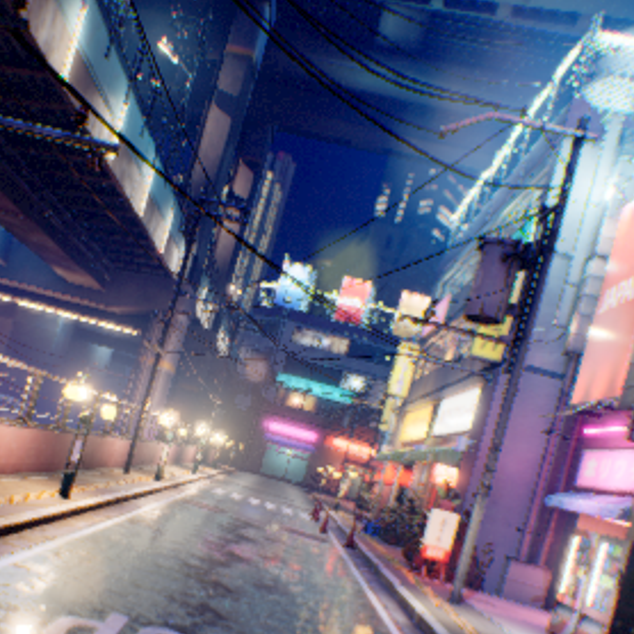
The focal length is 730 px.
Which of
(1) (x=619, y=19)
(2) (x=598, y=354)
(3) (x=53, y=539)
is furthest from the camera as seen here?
(1) (x=619, y=19)

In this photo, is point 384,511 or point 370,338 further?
point 370,338

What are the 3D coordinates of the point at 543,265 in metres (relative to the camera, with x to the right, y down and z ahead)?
(4.35, -0.85, 15.67)

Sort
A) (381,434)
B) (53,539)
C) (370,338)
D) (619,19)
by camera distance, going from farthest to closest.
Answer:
(370,338) > (381,434) > (619,19) > (53,539)

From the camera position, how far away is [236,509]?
2361 cm

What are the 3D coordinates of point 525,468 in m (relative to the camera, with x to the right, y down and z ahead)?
(5.15, 3.99, 19.14)

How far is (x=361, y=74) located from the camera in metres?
45.2

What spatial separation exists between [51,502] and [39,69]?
37.0 ft

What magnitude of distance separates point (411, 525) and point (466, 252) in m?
13.4

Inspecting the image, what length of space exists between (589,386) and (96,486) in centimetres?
1169

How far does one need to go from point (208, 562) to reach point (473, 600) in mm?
6676

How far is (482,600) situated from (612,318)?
704cm

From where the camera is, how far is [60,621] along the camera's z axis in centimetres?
631

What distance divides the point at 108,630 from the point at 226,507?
17.4 meters

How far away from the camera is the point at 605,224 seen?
20.0 metres

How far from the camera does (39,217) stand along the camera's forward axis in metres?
27.1

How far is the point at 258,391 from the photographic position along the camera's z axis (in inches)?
2727

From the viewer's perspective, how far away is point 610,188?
20281 mm

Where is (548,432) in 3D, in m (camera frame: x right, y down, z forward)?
(5.61, 3.03, 19.02)

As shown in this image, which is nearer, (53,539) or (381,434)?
(53,539)

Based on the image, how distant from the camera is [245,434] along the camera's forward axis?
6842 centimetres

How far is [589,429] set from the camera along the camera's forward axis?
18911mm

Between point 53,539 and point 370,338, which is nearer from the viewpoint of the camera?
point 53,539
